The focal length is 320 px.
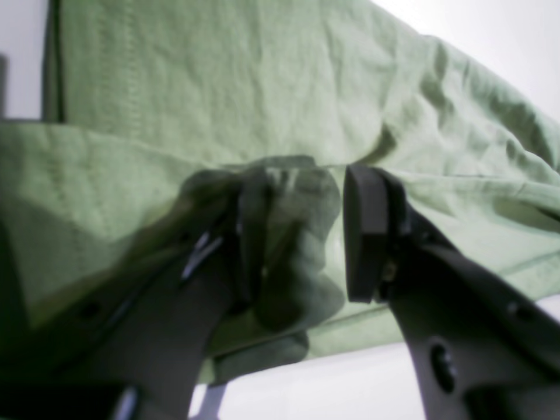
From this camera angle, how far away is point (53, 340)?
57 mm

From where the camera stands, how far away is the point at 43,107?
10.8 cm

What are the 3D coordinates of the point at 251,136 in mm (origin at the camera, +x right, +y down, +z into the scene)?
(-11, -31, 134)

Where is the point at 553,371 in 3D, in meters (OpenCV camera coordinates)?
(0.042, 0.025, 0.043)

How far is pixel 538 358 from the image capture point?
45 millimetres

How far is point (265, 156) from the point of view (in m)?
0.14

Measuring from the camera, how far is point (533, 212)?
22.6cm

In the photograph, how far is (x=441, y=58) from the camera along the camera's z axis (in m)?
0.18

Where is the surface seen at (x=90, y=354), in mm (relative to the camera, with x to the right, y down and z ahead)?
(-31, 24, 56)

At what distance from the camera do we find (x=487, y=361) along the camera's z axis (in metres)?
0.06

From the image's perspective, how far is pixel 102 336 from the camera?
0.191 feet

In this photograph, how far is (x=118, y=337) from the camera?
0.196 feet
